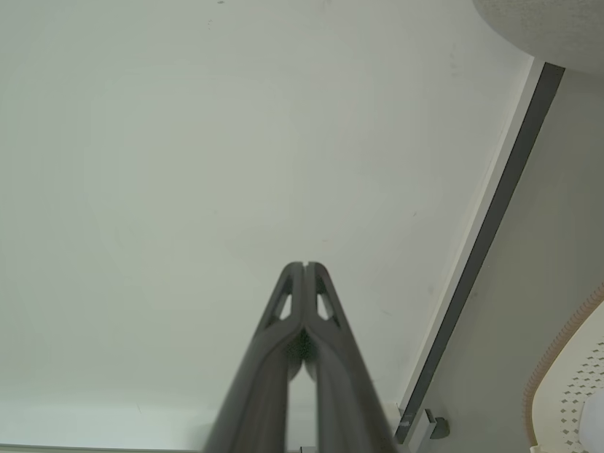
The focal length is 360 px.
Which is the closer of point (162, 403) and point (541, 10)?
point (541, 10)

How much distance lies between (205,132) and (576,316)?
2.021ft

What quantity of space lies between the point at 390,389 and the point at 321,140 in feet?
2.55

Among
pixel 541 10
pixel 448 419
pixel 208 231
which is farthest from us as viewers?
pixel 448 419

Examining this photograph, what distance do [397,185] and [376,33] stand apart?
271mm

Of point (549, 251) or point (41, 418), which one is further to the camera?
point (41, 418)

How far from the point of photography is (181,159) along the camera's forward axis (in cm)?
67.2

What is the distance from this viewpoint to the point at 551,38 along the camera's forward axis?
0.928 ft

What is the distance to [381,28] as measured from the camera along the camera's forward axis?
22.91 inches

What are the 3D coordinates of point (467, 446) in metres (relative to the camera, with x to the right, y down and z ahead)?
(0.401, 0.535, 0.809)

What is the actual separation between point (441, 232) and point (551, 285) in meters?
0.23

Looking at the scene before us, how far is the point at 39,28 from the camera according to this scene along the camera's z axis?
55.8cm

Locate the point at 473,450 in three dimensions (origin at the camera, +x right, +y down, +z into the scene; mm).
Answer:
(403, 525, 780)

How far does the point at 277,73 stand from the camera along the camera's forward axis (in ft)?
2.00

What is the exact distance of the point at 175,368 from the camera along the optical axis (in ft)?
3.10

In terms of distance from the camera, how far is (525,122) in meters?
0.65

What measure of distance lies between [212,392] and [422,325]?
62.3cm

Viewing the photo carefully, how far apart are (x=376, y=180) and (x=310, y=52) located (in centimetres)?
26.1

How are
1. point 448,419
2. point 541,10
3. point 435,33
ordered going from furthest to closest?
point 448,419 > point 435,33 > point 541,10

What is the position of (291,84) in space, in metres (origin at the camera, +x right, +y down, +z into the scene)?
(-0.018, -0.239, 0.618)

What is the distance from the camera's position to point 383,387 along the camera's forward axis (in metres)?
1.03

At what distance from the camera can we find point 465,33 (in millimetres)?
590

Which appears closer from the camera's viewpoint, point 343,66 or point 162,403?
point 343,66
